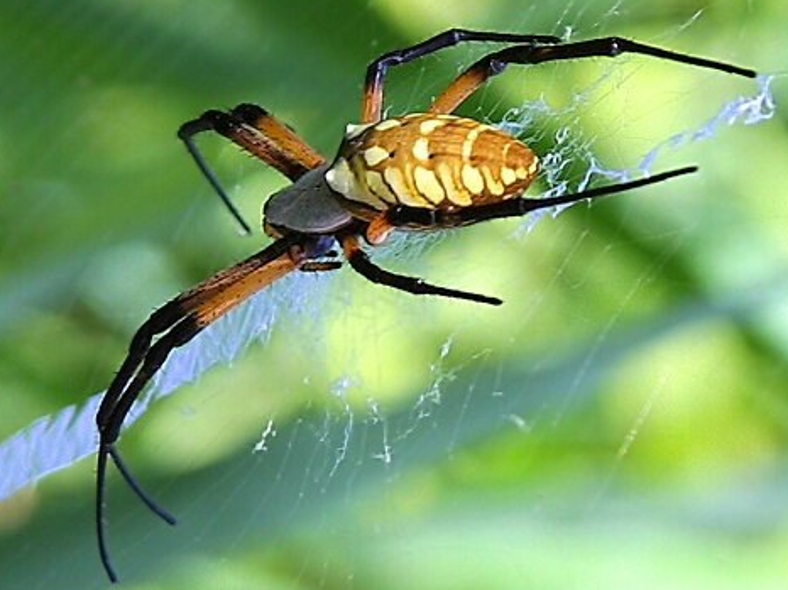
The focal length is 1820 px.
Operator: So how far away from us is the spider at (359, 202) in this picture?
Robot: 5.5 inches.
